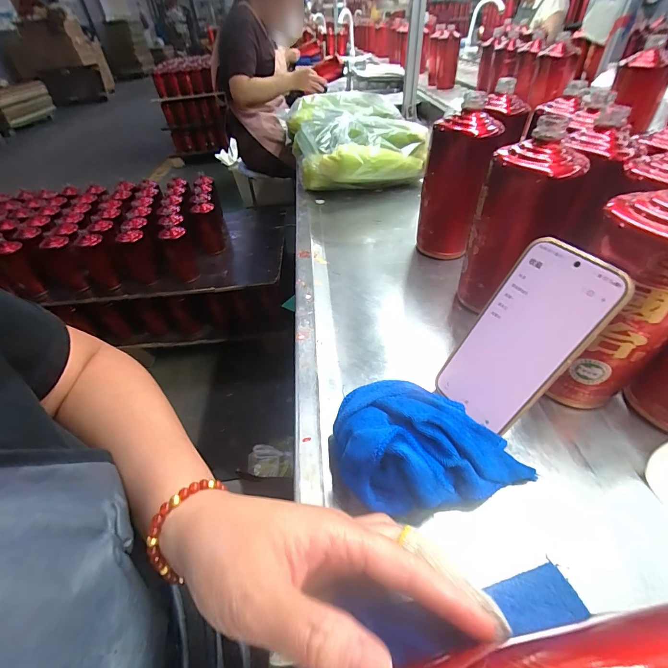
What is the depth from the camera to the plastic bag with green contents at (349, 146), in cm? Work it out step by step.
Opposite edges: (288, 135), (429, 135)
Real size parallel to the image plane ~ 31.3 cm
Size in the image = 429 - 288 = 141 px
Focal length ~ 340 px
Depth = focal length * real size / size in the image = 340 * 31.3 / 141 = 75.5 cm
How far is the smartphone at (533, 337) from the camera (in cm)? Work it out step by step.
Opposite edges: (593, 255), (467, 414)
Real size parallel to the image plane ~ 15.9 cm
Size in the image = sqrt((593 - 467)**2 + (414 - 255)**2) = 203 px
Depth = focal length * real size / size in the image = 340 * 15.9 / 203 = 26.6 cm
